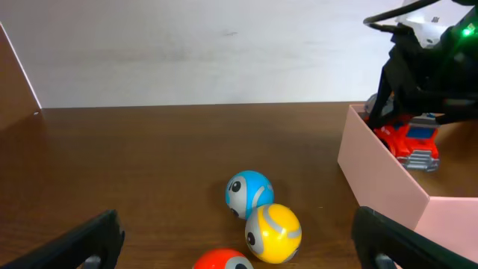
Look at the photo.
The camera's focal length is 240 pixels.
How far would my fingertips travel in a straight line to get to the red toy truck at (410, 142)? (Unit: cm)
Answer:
28.0
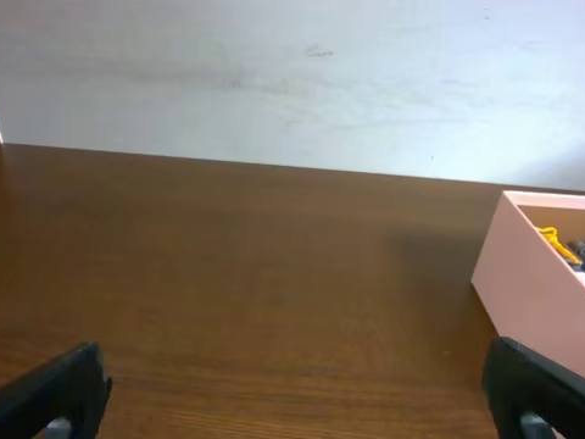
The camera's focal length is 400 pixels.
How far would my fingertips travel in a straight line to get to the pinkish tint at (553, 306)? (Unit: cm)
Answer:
24.2
